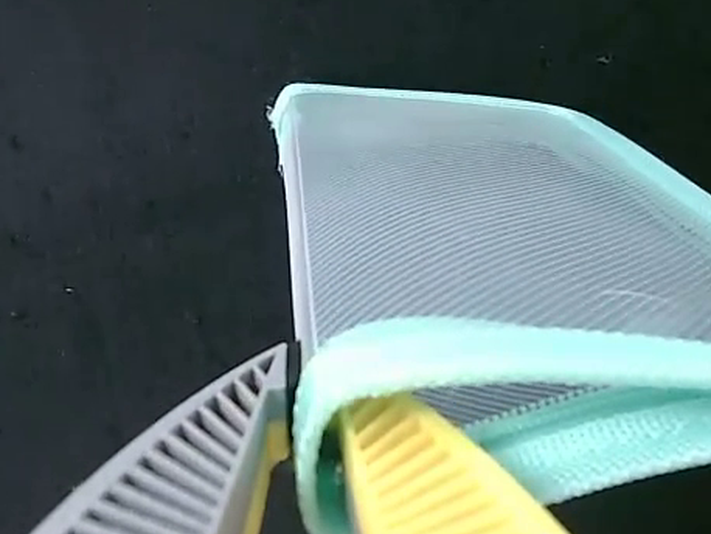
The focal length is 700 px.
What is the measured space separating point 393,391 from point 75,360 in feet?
0.76

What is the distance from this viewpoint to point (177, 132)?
306 mm

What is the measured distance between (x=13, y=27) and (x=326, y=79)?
0.14 meters

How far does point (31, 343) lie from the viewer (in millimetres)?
303

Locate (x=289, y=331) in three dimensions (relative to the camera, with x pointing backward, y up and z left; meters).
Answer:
(-0.300, -0.027, 0.028)

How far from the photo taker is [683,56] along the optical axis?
30.1cm

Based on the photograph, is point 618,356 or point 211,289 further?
point 211,289

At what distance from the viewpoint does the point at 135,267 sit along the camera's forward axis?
11.92 inches

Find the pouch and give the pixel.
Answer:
(478, 233)

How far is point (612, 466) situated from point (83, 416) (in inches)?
9.76

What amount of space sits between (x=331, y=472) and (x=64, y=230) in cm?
23.2

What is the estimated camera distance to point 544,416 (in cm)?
11.6

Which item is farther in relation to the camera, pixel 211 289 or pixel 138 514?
pixel 211 289

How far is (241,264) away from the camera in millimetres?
302

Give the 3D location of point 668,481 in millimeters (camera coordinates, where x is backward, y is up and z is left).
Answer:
(-292, -87, -126)

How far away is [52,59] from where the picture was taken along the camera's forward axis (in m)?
0.31

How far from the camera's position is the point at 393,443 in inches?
4.04
